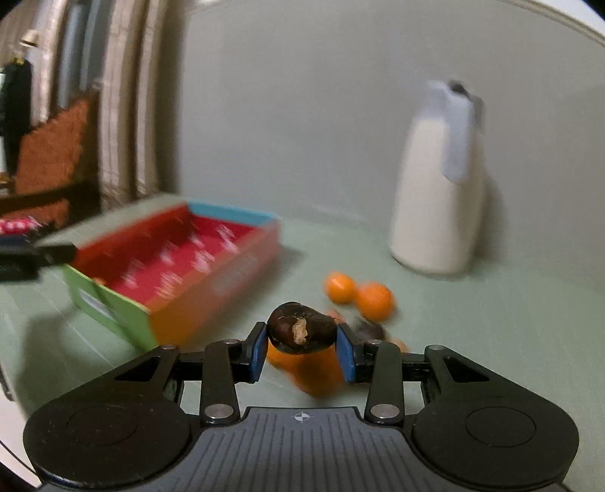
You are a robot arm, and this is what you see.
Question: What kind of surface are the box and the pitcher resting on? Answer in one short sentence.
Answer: They are resting on a pale green tabletop.

Question: So how far away from us is the box located at <212, 303> in this picture?
Answer: Roughly 25.8 cm from the viewpoint.

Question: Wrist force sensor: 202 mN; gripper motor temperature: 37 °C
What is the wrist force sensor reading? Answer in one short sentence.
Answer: The wrist force sensor reads 202 mN.

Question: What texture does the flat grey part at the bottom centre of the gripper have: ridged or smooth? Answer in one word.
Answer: Ridged

Question: Find the real distance, not the image one, between the orange fruit located at <317, 373> and the box located at <212, 303>.
Answer: I'd say 12.6 cm.

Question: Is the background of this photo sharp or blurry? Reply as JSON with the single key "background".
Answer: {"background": "blurry"}

Question: what depth is the surface at <319, 377> at
Answer: Around 18.3 cm.

Question: So how far away from us is the orange fruit located at <317, 373> in this picture?
Answer: It's roughly 18.3 cm from the lens.

